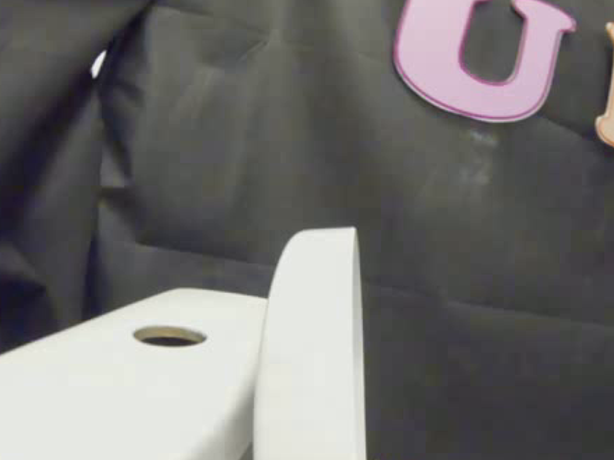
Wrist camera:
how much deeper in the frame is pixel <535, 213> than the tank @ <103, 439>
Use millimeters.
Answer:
529 mm
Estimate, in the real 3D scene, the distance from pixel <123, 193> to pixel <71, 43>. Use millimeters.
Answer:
227 mm
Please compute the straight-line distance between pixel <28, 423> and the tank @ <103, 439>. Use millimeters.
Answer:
34 mm
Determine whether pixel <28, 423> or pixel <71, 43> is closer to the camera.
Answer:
pixel <28, 423>
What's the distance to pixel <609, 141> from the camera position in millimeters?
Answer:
691 mm
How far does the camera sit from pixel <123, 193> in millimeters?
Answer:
530 mm
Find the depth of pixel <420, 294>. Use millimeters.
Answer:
643 mm
